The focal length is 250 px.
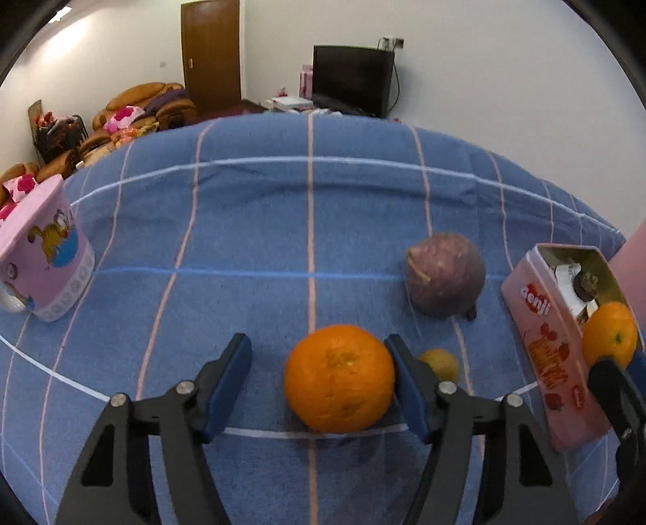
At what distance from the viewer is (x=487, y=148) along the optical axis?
84.0 cm

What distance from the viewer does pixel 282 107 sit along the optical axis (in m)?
1.578

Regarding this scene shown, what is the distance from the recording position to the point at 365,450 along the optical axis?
9.2 cm

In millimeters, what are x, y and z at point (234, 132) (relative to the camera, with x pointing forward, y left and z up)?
(168, 66, 116)

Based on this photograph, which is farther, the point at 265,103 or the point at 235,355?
the point at 265,103

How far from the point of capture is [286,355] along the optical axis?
0.119m

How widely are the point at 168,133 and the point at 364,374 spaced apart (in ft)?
0.799

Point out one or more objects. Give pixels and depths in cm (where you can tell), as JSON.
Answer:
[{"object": "small yellowish fruit", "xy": [442, 363], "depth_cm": 9.8}, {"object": "pink cartoon mug", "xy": [44, 254]}, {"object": "purple round fruit", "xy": [444, 275], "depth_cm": 11.2}, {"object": "large orange", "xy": [339, 377], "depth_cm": 8.2}, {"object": "blue checked cloth", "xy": [250, 225], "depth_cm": 16.6}]

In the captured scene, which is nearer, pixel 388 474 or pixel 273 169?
pixel 388 474

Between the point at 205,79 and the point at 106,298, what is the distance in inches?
164.67

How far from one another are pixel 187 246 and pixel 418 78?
1479 mm

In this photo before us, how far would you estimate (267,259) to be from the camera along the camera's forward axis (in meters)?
0.155

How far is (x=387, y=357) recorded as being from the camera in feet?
0.300

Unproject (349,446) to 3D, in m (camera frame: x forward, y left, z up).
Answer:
(0.093, -0.015, -0.077)

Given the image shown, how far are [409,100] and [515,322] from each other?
57.44 inches

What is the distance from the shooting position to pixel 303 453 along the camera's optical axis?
90mm

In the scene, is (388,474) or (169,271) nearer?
(388,474)

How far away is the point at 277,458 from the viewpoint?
0.087 m
